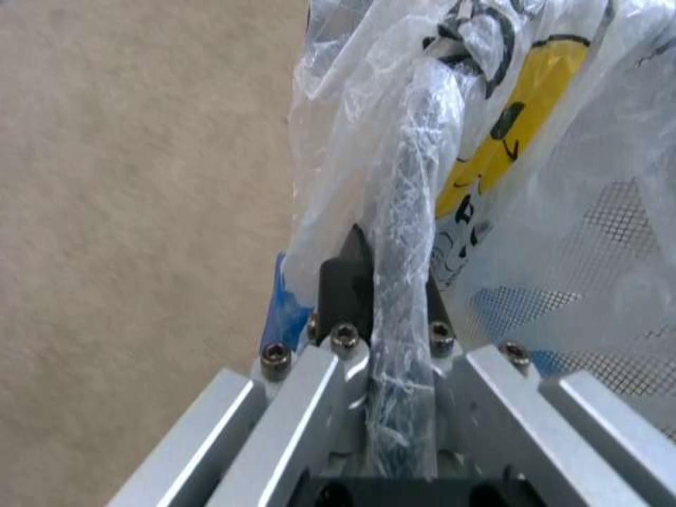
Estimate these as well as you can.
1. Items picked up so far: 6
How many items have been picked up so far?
6 items
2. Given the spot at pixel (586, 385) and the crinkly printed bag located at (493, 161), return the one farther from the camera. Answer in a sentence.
Ranking the spot at pixel (586, 385) and the crinkly printed bag located at (493, 161) by depth, the farther comes out as the crinkly printed bag located at (493, 161).
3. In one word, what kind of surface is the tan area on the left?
carpet
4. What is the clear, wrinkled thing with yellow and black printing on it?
a plastic bag
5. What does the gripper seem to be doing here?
gripping crumpled plastic packaging
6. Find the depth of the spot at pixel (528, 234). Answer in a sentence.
The depth at the spot at pixel (528, 234) is 20 centimeters.
